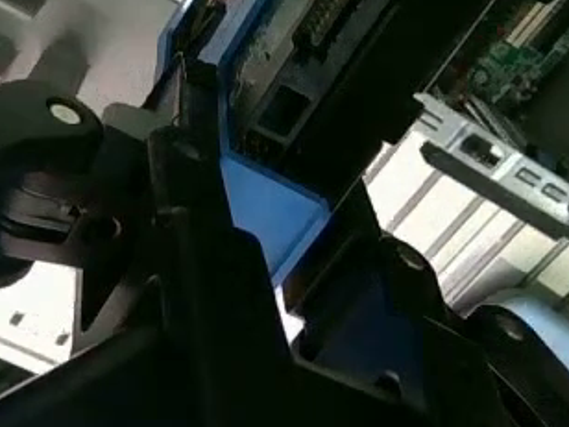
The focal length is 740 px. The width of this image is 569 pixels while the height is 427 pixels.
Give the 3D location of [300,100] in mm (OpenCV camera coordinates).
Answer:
(3, -20, 130)

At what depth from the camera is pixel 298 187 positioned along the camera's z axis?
0.126m

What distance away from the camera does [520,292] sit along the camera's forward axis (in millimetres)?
562

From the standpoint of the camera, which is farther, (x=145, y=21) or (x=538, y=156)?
(x=145, y=21)

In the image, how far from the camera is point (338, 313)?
0.407ft

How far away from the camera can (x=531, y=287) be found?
58.9 centimetres

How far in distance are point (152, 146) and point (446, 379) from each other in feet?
0.177

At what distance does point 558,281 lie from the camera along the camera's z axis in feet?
1.929

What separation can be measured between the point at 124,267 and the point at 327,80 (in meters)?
0.048

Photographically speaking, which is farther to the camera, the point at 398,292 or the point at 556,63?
the point at 556,63

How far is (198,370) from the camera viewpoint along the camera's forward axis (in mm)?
74

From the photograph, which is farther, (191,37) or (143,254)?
(191,37)

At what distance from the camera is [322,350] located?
4.77 inches

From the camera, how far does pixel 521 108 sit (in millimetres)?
480

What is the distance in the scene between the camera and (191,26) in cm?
19.4

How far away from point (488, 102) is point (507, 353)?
381 mm

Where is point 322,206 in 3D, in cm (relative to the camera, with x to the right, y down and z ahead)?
(0.6, -0.1, 12.7)

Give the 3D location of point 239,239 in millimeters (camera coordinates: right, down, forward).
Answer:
(-6, 3, 94)

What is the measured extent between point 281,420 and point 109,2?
1.341 ft

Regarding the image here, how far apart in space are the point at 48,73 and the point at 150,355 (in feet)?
1.296

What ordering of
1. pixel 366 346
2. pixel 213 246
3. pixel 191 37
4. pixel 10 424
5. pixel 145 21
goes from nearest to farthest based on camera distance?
1. pixel 10 424
2. pixel 213 246
3. pixel 366 346
4. pixel 191 37
5. pixel 145 21

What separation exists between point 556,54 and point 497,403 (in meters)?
0.417

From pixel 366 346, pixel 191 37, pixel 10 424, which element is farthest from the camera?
pixel 191 37
